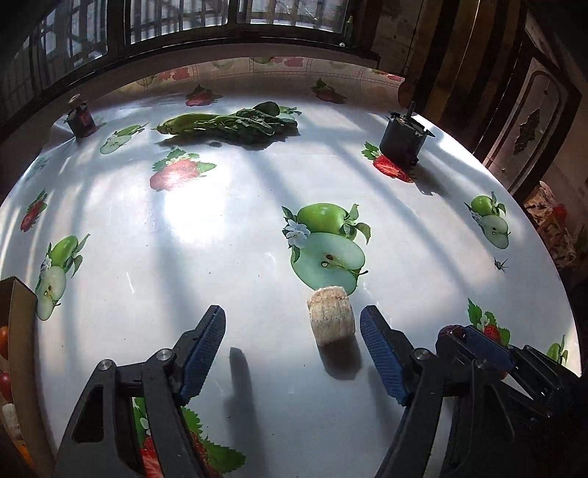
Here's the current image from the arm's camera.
[request] Is it the pale chunk at pixel column 331, row 316 or pixel column 425, row 204 that's farther from the camera?
[reply] Pixel column 425, row 204
[request] In terms of distance from the camera, by what margin does pixel column 239, row 58 exceed pixel column 196, row 353? Report lengths in inches. A rough figure will do.
[reply] Roughly 10 inches
[request] Find the distance between pixel column 466, row 199 and the camera. Report lengths in inches. A rough figure will do.
[reply] Roughly 10 inches
